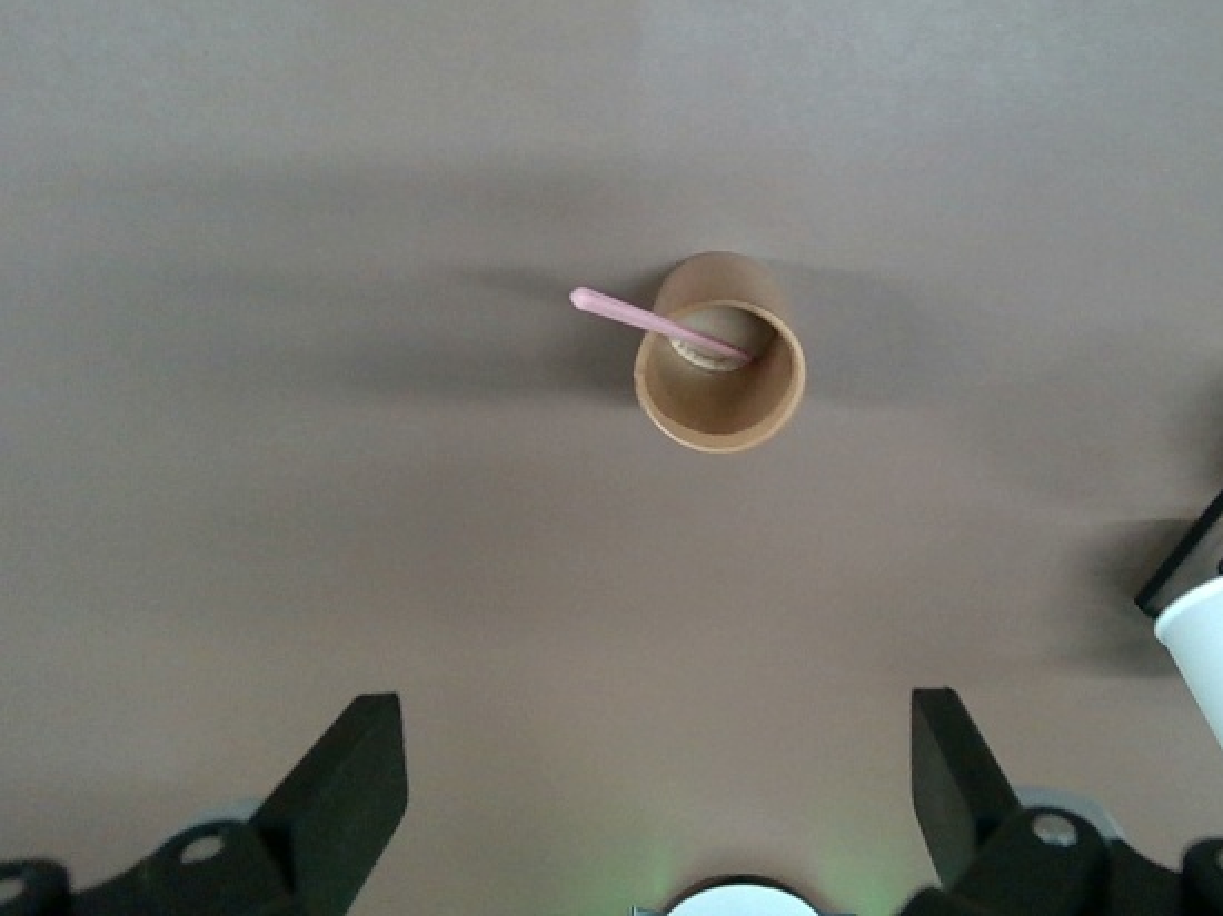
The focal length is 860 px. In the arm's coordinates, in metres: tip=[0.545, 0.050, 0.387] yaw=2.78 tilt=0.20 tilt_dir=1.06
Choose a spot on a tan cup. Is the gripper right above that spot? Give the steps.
Tan cup: pixel (714, 405)
Going straight down, the gripper lands at: (711, 288)
Gap right in the picture ≈ 0.002 m
Gap up in the picture ≈ -0.055 m
Picture right, in the arm's axes = (cos(yaw), sin(yaw)) = (cos(2.78), sin(2.78)) = (-0.935, 0.354)
Picture up, in the arm's axes = (-sin(yaw), cos(yaw)) = (-0.354, -0.935)
Move = gap right × picture right + gap up × picture up = 0.002 × (-0.935, 0.354) + (-0.055) × (-0.354, -0.935) = (0.018, 0.052) m
New position = tip + move = (0.545, 0.050) + (0.018, 0.052) = (0.563, 0.102) m
Length of the move = √(0.018² + 0.052²) = 0.055 m
Lined up (within 0.02 m)? 0.055 ≥ 0.02, so no
